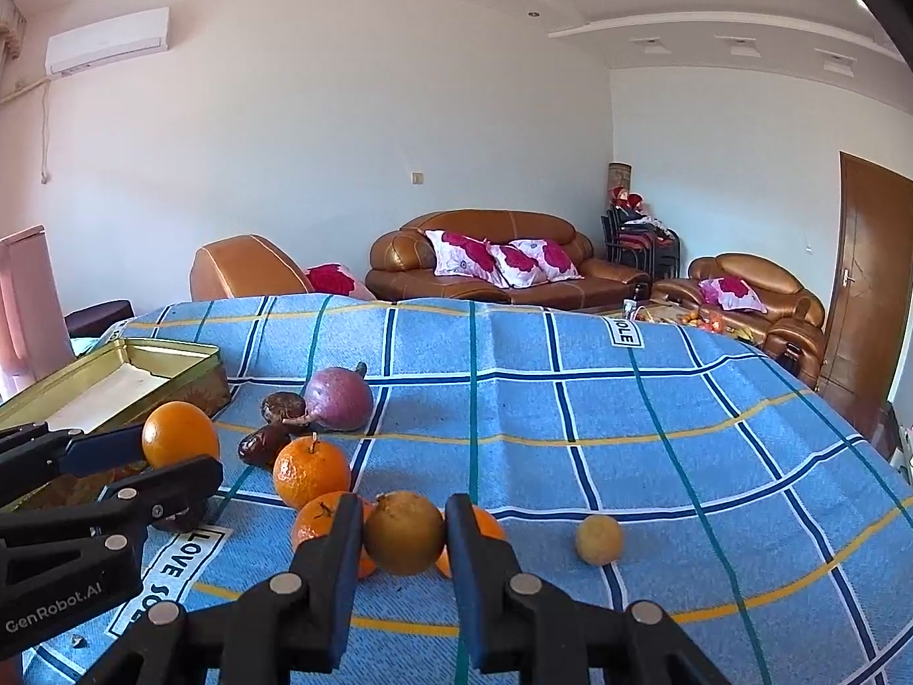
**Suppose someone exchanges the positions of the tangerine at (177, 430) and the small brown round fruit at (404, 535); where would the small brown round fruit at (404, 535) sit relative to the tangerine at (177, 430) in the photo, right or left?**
left

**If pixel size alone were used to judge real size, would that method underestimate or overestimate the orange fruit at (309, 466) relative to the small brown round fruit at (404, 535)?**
underestimate

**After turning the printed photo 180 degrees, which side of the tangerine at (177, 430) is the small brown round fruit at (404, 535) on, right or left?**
left

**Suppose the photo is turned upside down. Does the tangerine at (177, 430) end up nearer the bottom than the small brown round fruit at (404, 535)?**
yes

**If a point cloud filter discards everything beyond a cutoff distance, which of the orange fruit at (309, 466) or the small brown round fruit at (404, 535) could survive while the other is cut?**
the small brown round fruit

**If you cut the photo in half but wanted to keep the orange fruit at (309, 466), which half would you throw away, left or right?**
right

